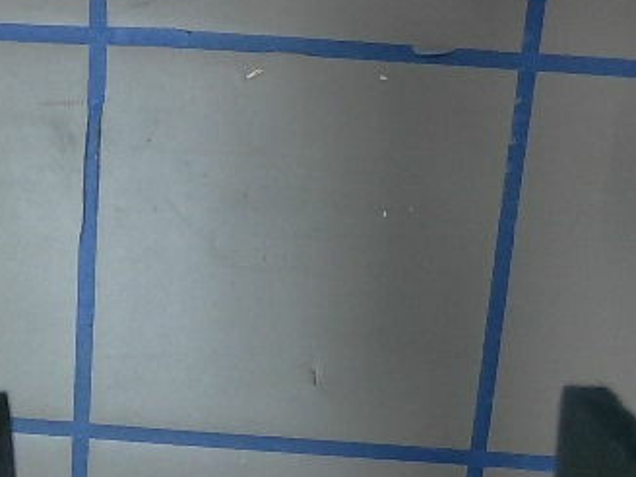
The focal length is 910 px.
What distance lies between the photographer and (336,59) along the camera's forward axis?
1.651 ft

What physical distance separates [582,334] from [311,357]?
159mm

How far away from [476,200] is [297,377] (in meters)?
0.147

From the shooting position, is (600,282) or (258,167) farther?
(600,282)

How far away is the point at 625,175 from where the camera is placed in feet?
1.751

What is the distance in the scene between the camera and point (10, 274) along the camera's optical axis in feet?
1.700

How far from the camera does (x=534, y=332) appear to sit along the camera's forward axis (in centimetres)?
55.3

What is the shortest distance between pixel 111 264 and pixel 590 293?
0.279 m

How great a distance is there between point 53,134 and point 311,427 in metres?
0.232

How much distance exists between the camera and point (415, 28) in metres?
0.503

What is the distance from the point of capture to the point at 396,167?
1.711ft

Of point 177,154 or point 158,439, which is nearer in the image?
point 177,154

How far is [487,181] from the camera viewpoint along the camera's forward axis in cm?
52.8

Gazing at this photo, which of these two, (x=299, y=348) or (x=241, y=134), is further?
(x=299, y=348)

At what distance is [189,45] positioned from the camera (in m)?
0.494

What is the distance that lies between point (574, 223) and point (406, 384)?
0.444 ft

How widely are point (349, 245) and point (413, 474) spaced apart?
5.89 inches

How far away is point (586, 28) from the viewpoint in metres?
0.511

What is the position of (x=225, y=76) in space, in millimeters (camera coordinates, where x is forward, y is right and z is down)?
(500, -51, -90)

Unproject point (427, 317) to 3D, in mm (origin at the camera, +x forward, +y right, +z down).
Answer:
(545, 63, 46)

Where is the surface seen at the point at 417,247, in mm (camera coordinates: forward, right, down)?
(534, 57, 5)
